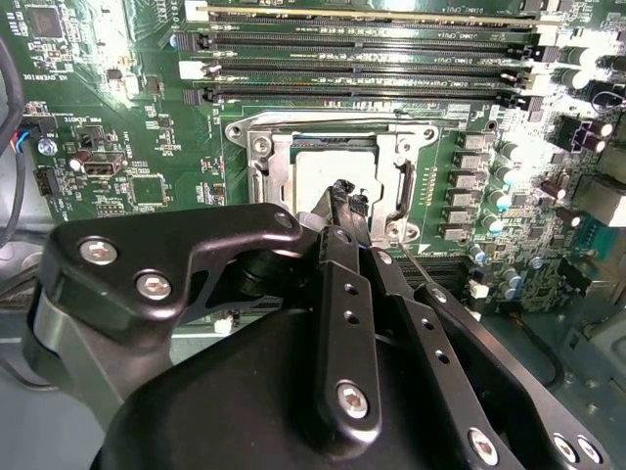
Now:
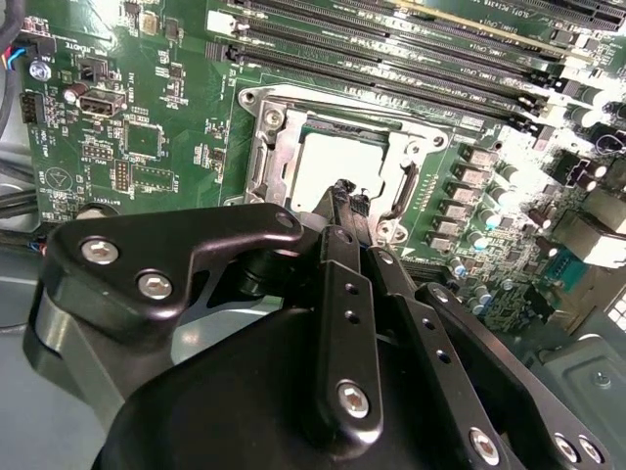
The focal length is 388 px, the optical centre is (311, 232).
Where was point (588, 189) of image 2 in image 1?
[598, 150]
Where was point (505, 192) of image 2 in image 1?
[510, 170]
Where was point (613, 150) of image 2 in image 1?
[614, 105]
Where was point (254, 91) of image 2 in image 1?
[239, 124]
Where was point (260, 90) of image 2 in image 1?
[244, 122]
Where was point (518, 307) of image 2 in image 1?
[555, 284]
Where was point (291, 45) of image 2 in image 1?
[264, 74]
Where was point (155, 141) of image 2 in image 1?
[158, 189]
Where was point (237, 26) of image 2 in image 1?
[208, 69]
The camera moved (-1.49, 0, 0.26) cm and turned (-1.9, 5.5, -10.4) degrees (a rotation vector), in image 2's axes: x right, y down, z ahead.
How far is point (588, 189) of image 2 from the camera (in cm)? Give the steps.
In image 1: (598, 150)
Lens distortion: small
Corrected for the turn = (598, 150) rotated by (1.9, -5.5, 10.4) degrees = (556, 189)
Shift in x = 556 - 588 = -32 px
Pixels from centre = 556 - 311 = 245 px
Depth = (focal length × move right - pixels from centre × move ahead) / shift = (388 × (-1.49) - 245 × 0.26) / (-32) = (-578.12 - 63.7) / (-32) = -641.82 / (-32) = 20.1 cm
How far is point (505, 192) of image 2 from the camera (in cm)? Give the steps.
In image 1: (510, 170)
Lens distortion: small
Corrected for the turn = (510, 170) rotated by (1.9, -5.5, 10.4) degrees = (475, 192)
Shift in x = 475 - 505 = -30 px
Pixels from centre = 475 - 311 = 164 px
Depth = (focal length × move right - pixels from centre × move ahead) / shift = (388 × (-1.49) - 164 × 0.26) / (-30) = (-578.12 - 42.64) / (-30) = -620.76 / (-30) = 20.7 cm
